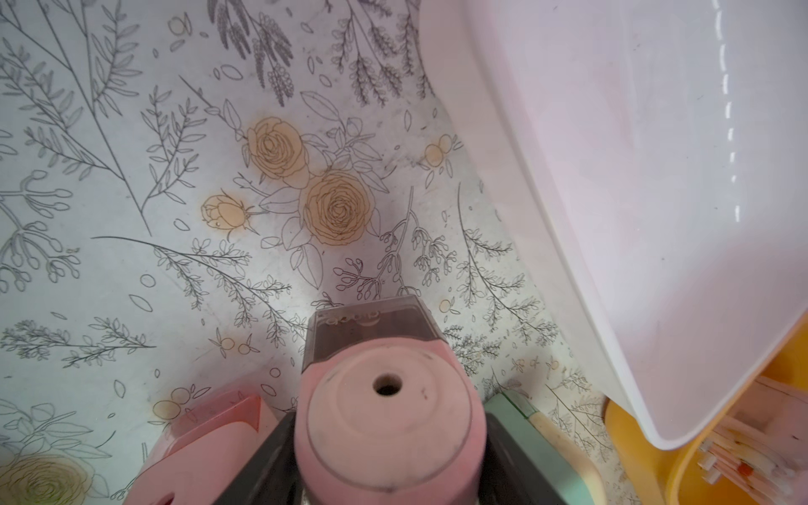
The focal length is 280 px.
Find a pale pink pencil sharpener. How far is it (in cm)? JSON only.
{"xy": [388, 461], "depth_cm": 6.1}
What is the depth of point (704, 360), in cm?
23.7
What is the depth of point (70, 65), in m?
0.113
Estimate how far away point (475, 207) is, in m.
0.187
